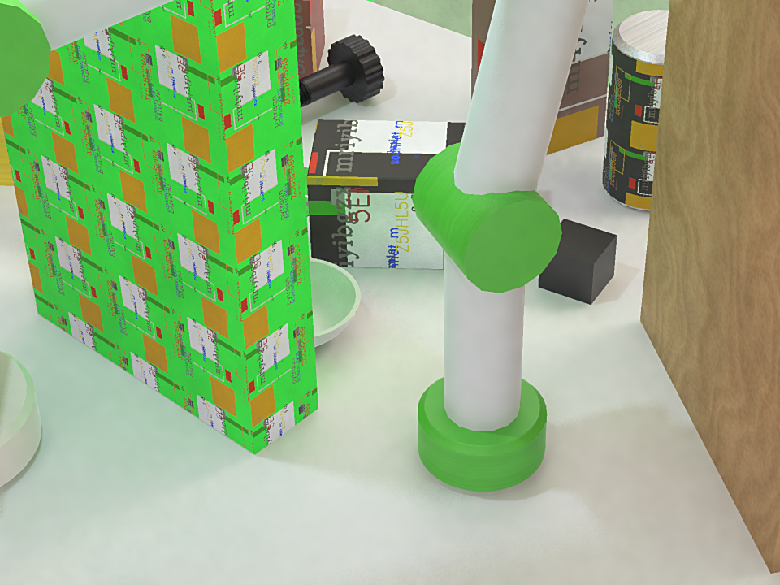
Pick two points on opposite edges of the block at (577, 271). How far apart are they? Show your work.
Physical size ≈ 4.6 cm
Opposite edges: (569, 296), (592, 228)
Size in the image = √((592 − 569)² + (296 − 228)²) = 72 px
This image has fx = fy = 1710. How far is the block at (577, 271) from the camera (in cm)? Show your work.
Depth = focal length × physical size ÷ size in the image = 1710 × 4.6 ÷ 72 = 109.2 cm
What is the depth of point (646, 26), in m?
1.110
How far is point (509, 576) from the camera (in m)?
0.903
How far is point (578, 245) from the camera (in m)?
1.074
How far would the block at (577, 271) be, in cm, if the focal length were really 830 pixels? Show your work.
Depth = focal length × physical size ÷ size in the image = 830 × 4.6 ÷ 72 = 53.0 cm
